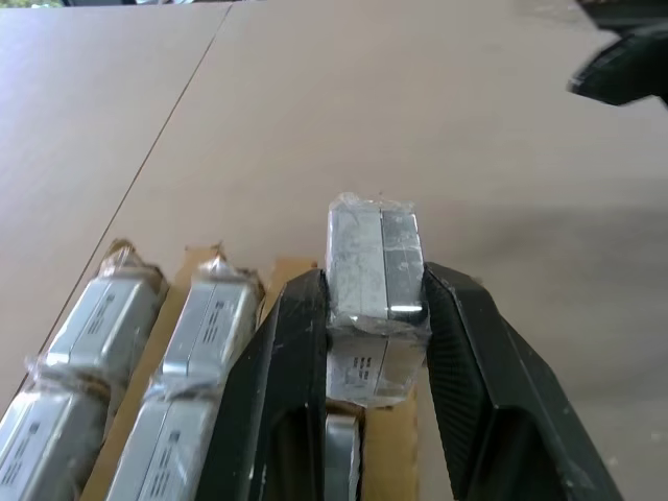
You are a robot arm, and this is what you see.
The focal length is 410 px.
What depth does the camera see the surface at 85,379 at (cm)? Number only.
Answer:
14.4
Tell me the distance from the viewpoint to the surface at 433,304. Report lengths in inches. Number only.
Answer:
3.2
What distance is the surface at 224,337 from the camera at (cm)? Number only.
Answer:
14.8
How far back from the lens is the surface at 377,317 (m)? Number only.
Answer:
0.082
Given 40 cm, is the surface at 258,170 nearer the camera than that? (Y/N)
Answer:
Y
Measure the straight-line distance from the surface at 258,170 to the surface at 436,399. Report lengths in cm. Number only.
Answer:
23.3
